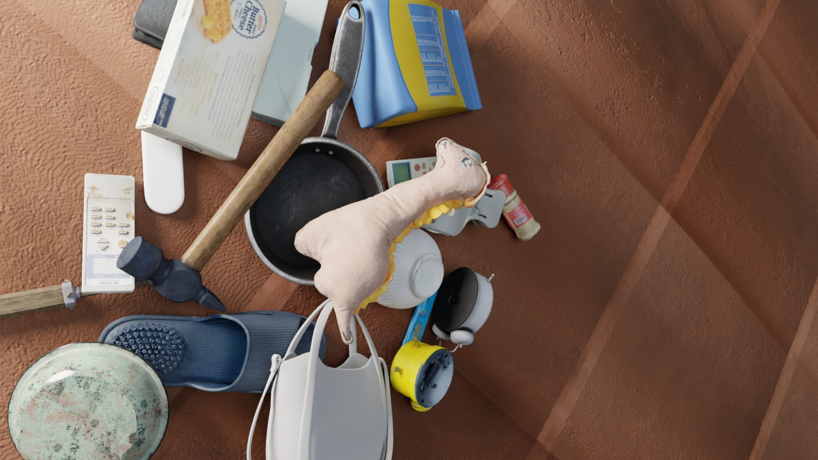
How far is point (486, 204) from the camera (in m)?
0.79
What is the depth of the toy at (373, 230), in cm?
73.3
